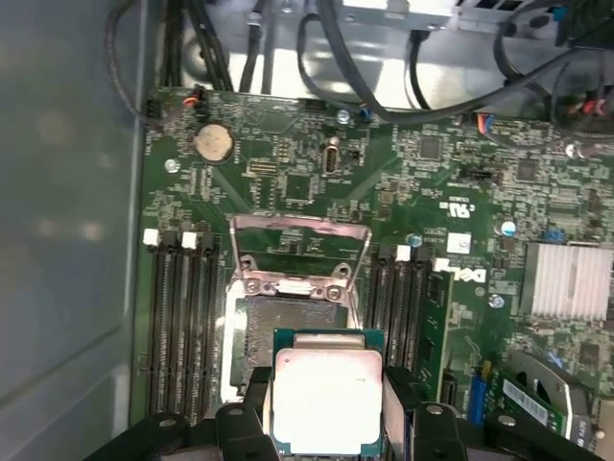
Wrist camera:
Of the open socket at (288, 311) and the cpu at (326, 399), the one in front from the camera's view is the cpu.
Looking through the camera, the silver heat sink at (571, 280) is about 21.7 cm away.
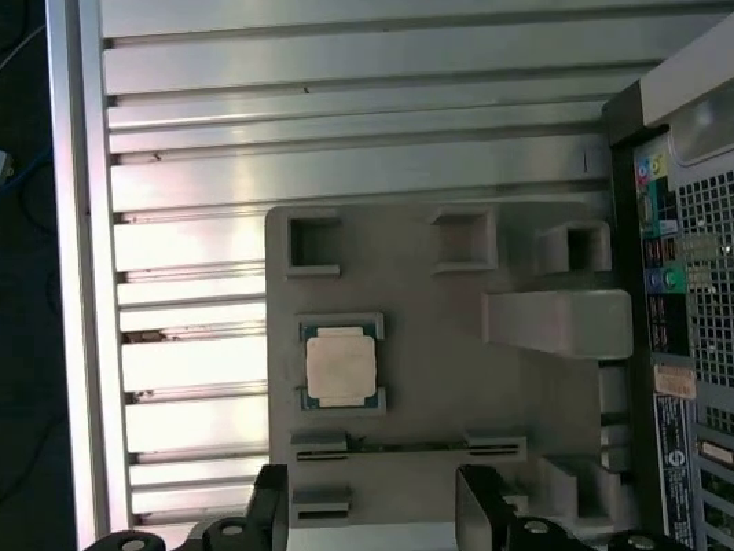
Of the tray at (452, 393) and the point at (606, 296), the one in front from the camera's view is the point at (606, 296).
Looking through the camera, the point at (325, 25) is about 37.0 cm away.
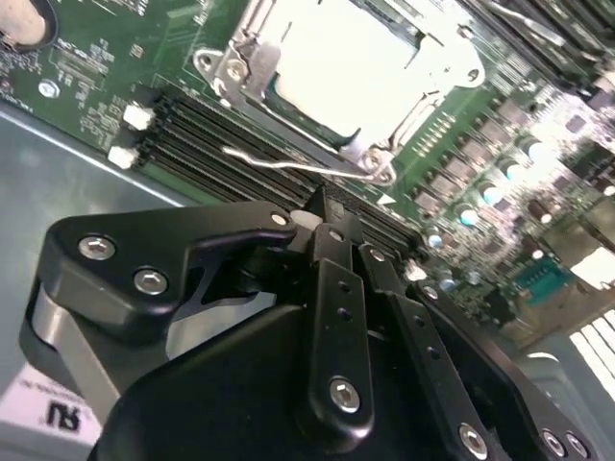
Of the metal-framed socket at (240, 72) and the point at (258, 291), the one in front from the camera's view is the point at (258, 291).
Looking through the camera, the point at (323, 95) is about 15.5 cm away.
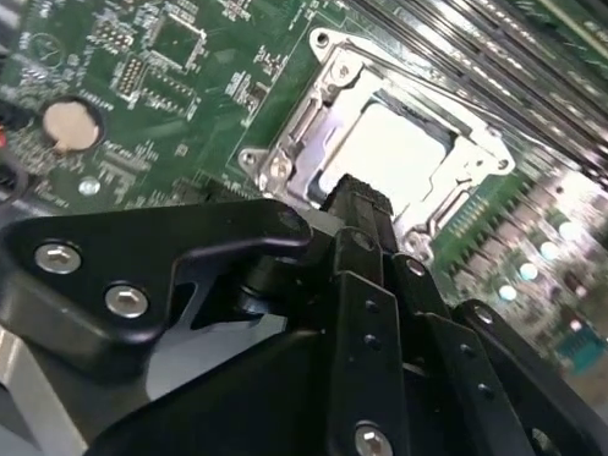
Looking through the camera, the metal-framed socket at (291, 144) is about 19.9 cm away.
